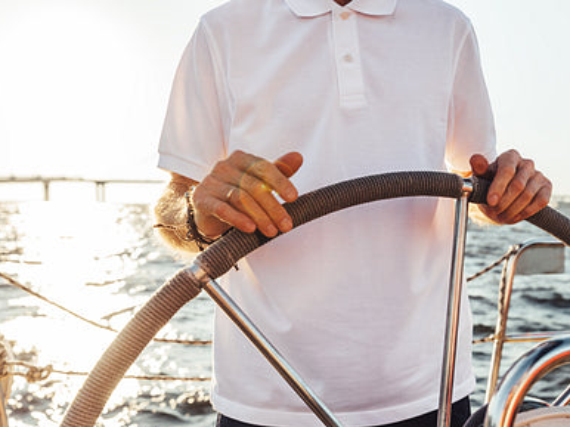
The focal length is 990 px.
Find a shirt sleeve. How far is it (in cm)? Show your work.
Location: (195, 111)
Opposite edges: (188, 176), (203, 21)
Size in the image = sqrt((203 - 188)^2 + (176 - 21)^2) = 156 px
Actual size: about 24.2 cm
Distance from the camera = focal length * actual size / size in the image = 990 * 24.2 / 156 = 153.6 cm
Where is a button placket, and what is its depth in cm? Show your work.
Location: (347, 59)
Opposite edges: (341, 9), (353, 108)
Size in the image = sqrt((353 - 341)^2 + (108 - 9)^2) = 100 px
Actual size: about 15.2 cm
Distance from the camera = focal length * actual size / size in the image = 990 * 15.2 / 100 = 150.5 cm
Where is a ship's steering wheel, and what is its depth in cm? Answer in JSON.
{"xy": [307, 213], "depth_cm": 123.4}
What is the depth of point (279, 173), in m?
1.202
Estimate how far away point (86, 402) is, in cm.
112.6
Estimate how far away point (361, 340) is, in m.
1.503
